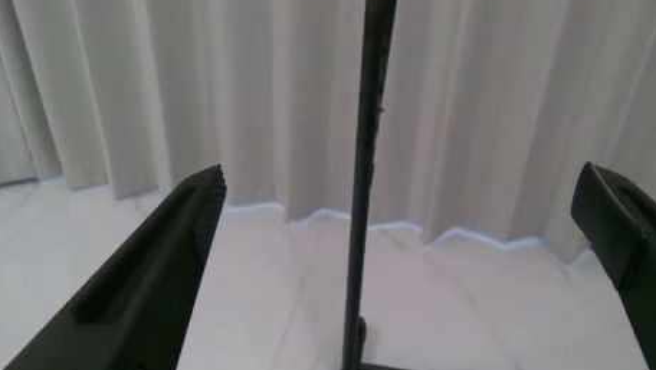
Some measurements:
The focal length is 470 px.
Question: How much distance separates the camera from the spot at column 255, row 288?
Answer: Maybe 116.0 cm.

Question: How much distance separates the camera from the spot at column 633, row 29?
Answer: Maybe 102.3 cm.

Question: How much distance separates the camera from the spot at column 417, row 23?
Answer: Maybe 113.6 cm.

